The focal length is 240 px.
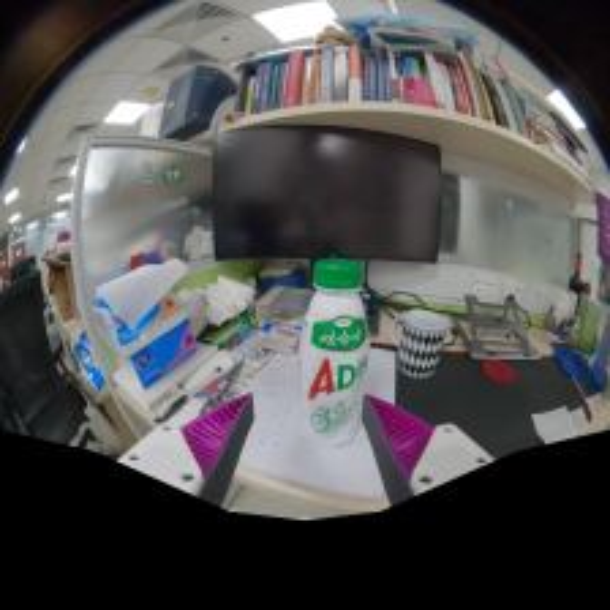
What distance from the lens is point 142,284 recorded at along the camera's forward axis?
0.884 feet

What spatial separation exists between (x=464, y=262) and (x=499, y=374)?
375 mm

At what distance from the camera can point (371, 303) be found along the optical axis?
1.866 ft

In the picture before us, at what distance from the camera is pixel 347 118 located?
0.373 metres

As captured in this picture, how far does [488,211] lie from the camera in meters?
0.490

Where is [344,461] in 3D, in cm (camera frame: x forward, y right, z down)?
(22.1, 4.2, 17.7)

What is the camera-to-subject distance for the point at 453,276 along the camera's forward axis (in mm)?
569

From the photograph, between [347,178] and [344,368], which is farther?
[347,178]

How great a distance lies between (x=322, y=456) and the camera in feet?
0.752

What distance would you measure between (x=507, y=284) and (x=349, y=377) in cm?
64.7

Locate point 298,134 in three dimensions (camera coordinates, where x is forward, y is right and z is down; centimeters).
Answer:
(43.1, -1.9, -37.5)

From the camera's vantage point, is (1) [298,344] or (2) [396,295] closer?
(1) [298,344]

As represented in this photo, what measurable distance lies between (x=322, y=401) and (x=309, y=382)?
0.074 feet

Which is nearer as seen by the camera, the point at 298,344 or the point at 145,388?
the point at 145,388

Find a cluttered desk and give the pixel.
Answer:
(505, 404)

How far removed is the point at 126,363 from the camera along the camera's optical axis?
0.939 ft

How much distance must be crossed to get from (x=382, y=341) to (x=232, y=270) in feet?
1.379

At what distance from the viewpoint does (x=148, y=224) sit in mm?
354
